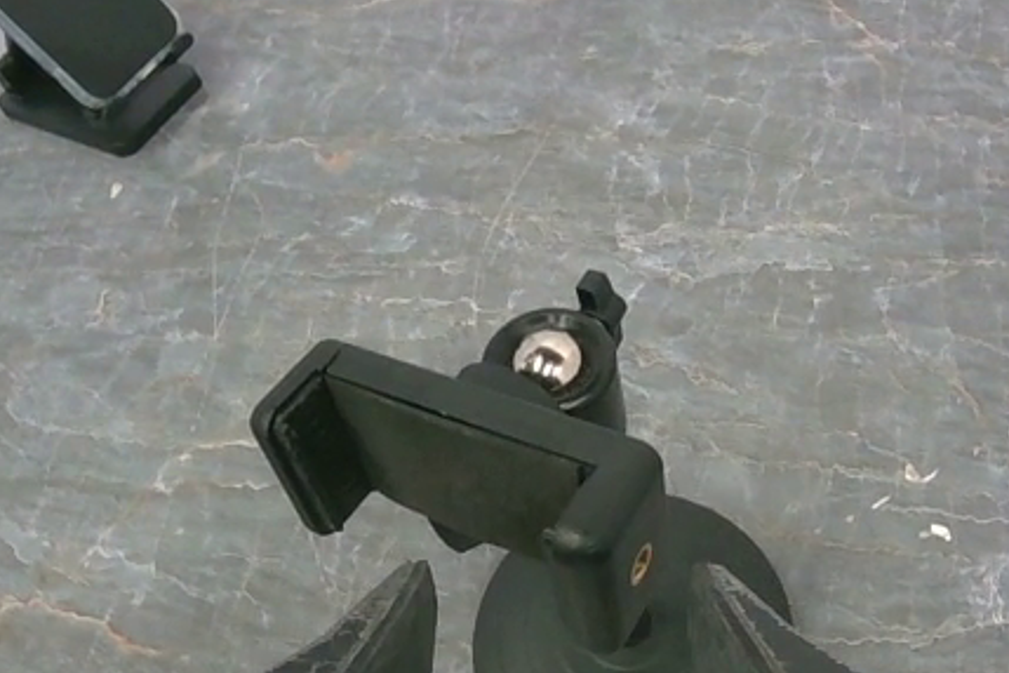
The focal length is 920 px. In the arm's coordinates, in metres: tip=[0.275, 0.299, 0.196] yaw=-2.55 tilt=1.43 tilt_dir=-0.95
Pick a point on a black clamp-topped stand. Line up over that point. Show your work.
Black clamp-topped stand: pixel (513, 455)
Going straight down, the gripper lands at: (562, 587)
Error right in the picture ≈ -0.006 m
Error up in the picture ≈ 0.020 m
Picture right, in the arm's axes = (cos(yaw), sin(yaw)) = (cos(-2.55), sin(-2.55)) = (-0.830, -0.558)
Picture up, in the arm's axes = (-sin(yaw), cos(yaw)) = (0.558, -0.830)
Move = error right × picture right + error up × picture up = -0.006 × (-0.830, -0.558) + 0.020 × (0.558, -0.830) = (0.016, -0.013) m
Goal = tip + move = (0.275, 0.299) + (0.016, -0.013) = (0.291, 0.286) m
Distance to move = √(0.016² + (-0.013)²) = 0.021 m
Lined up already (within 0.02 m)? 0.021 ≥ 0.02, so no
